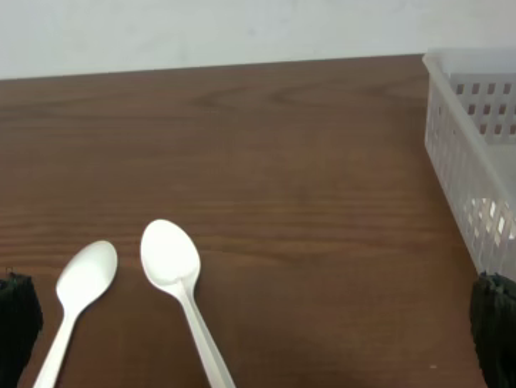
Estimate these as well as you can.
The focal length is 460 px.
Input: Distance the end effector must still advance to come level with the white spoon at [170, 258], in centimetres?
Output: About 18.0 centimetres, forward only.
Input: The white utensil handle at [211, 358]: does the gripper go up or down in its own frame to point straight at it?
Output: The gripper should go down.
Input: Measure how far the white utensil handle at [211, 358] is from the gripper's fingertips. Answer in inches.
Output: Looks like 7.5 inches.
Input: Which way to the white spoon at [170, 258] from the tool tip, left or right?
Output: That's left.
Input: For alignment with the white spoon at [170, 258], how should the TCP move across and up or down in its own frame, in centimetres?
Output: Move the gripper 5.4 centimetres left and 14.5 centimetres down.
